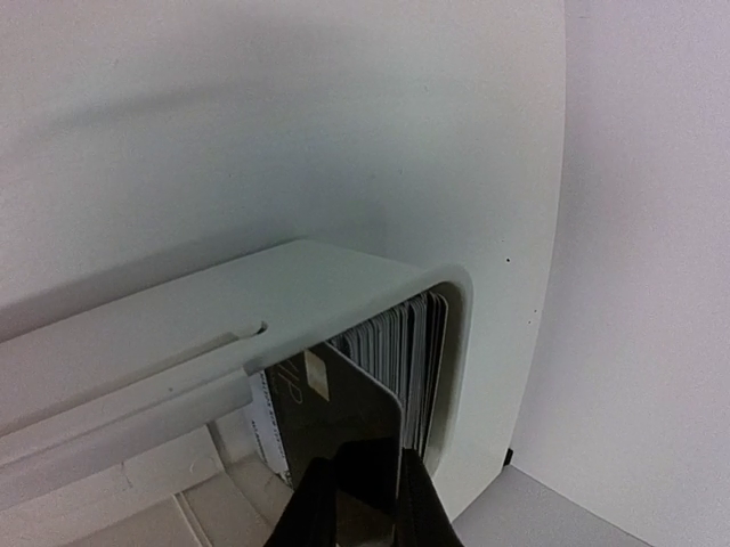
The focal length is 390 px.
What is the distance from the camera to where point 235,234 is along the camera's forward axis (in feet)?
0.393

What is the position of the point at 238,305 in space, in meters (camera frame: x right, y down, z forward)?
(-0.027, 0.007, 0.086)

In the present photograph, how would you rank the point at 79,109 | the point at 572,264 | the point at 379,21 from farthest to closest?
the point at 572,264
the point at 379,21
the point at 79,109

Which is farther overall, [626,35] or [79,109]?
[626,35]

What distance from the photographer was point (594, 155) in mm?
278

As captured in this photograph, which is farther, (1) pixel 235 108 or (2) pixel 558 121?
(2) pixel 558 121

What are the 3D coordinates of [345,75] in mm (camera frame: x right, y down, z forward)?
(-4, -71, 127)

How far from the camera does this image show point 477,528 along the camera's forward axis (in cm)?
41.5

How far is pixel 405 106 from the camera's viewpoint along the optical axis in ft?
0.495

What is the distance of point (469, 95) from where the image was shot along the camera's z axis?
6.90 inches

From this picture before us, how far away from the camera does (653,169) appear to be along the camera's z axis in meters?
0.242

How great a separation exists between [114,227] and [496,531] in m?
0.525

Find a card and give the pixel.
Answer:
(342, 419)

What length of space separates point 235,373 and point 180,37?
9.1 cm

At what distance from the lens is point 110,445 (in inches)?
1.90

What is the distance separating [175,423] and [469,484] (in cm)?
41.0

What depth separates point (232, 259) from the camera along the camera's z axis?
0.122 m

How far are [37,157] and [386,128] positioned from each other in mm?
122
